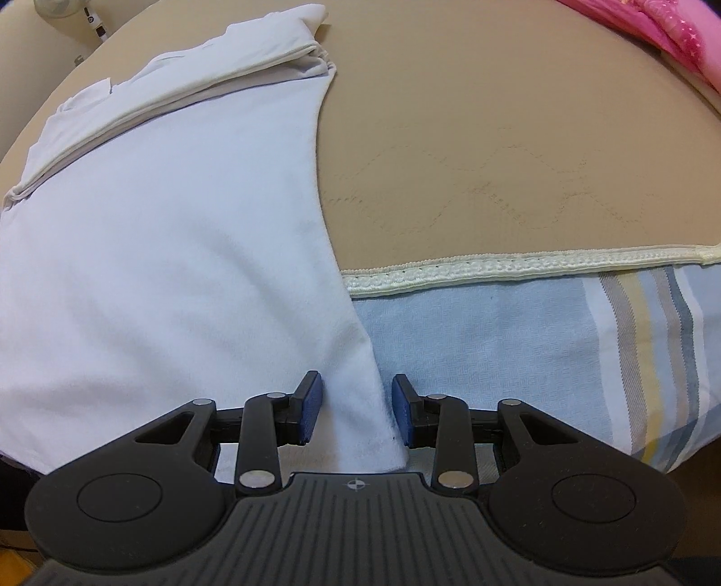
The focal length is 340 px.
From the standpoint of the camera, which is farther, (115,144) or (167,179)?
(115,144)

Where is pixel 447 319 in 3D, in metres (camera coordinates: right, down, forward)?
(0.045, 0.008, 0.165)

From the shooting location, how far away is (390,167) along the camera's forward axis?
0.212 m

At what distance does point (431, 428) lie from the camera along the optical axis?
0.094 meters

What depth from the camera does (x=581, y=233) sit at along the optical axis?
181 mm

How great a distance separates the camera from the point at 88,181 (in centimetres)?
24.0

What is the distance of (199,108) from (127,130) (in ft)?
0.322

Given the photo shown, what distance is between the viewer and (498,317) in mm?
163

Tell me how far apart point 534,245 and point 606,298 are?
5.5 centimetres

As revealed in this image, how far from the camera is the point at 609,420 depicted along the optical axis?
0.439ft

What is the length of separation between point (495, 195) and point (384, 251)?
85mm

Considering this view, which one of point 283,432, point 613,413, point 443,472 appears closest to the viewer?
point 443,472

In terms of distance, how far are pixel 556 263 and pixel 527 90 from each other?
20.9cm

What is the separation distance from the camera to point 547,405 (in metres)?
0.143

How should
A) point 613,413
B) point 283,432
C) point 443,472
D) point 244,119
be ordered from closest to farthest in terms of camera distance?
1. point 443,472
2. point 283,432
3. point 613,413
4. point 244,119

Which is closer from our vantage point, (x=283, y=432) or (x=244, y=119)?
(x=283, y=432)

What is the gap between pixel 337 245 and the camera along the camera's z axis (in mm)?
189

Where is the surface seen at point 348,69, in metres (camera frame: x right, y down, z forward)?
(-0.009, -0.229, 0.274)

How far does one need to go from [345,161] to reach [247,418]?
0.186 meters

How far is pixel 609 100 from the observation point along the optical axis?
0.823 ft

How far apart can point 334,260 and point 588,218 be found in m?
0.173

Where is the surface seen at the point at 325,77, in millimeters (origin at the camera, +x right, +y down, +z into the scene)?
(-30, -211, 265)

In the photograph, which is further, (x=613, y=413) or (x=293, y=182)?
(x=293, y=182)
